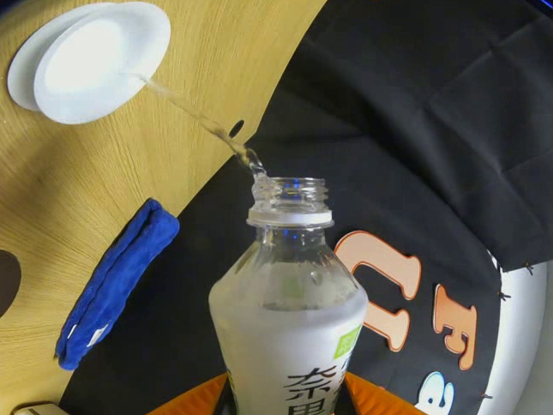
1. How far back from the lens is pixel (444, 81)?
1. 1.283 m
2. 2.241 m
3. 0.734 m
3
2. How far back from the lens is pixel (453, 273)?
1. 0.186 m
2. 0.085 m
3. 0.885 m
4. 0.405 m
3
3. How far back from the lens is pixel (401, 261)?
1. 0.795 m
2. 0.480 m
1
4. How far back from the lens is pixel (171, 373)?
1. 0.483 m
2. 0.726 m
1
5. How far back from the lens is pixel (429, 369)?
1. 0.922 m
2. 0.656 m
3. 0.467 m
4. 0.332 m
2
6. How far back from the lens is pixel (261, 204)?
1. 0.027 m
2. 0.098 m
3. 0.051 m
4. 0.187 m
2
